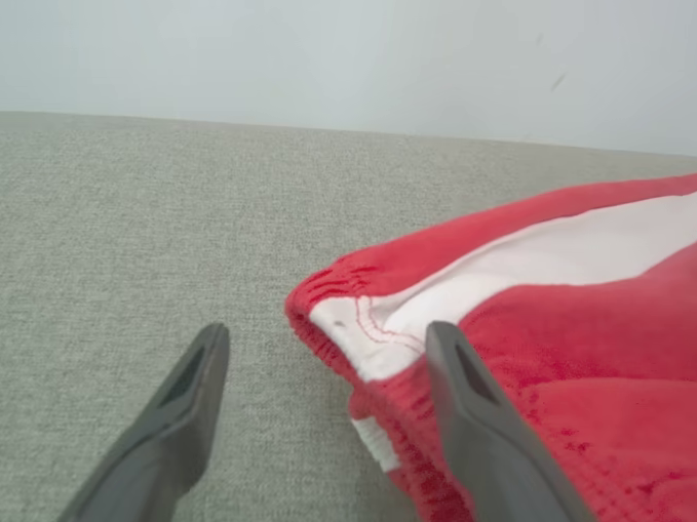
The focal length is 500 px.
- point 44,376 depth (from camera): 6 in.
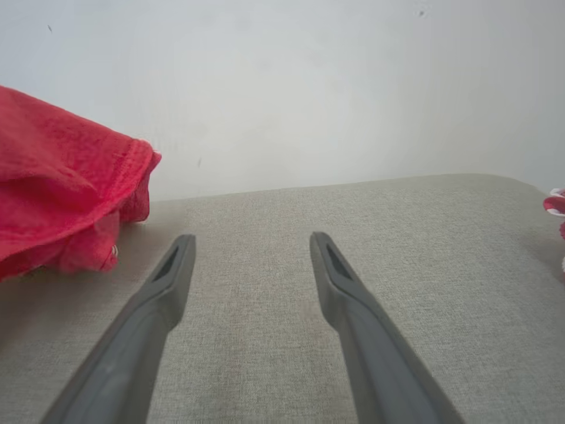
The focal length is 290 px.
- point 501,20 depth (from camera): 18 in.
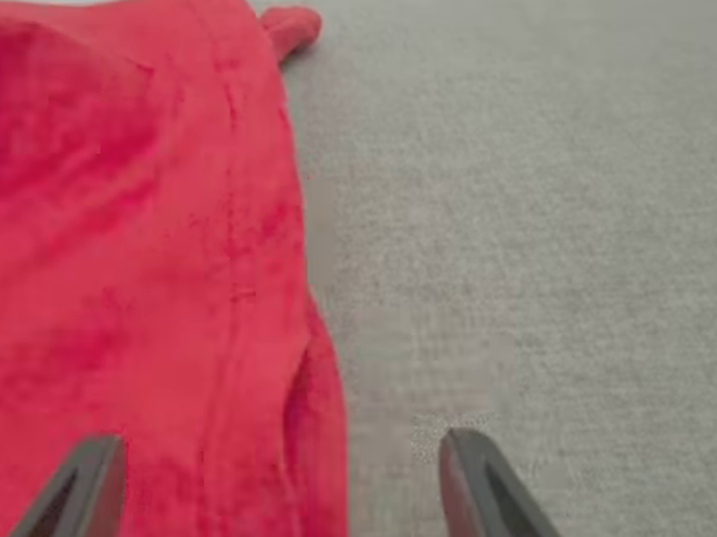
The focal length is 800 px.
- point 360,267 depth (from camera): 8 in.
